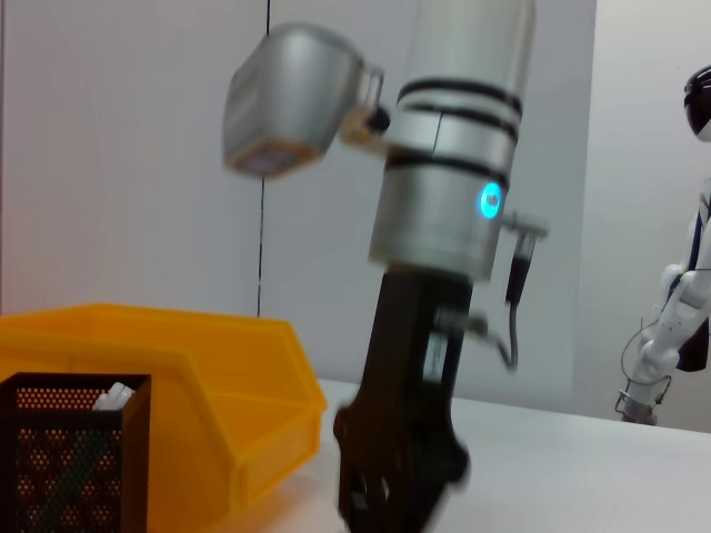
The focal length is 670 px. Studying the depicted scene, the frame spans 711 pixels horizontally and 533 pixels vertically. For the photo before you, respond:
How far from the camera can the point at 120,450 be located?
0.307m

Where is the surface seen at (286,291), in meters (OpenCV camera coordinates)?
(-0.081, 0.028, 0.878)

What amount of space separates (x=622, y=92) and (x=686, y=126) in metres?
0.224

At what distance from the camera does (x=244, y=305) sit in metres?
0.868

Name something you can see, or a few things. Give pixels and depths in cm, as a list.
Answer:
- holder (66, 454): 30.5 cm

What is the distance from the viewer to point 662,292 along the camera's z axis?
191.3 cm

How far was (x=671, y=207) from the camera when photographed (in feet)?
7.250

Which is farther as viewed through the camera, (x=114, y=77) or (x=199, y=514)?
(x=114, y=77)

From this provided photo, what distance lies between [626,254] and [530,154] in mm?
1630

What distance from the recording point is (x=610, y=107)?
225.3 cm

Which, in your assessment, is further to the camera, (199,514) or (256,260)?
(256,260)

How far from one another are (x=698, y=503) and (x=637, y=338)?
5.124 ft

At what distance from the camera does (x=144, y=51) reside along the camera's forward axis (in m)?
0.665

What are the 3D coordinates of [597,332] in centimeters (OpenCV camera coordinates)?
(83.2, 21.0, 227.9)

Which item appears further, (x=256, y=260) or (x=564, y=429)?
(x=256, y=260)

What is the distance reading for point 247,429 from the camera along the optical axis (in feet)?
1.655

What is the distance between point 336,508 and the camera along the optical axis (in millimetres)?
470

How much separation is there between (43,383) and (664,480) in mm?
469
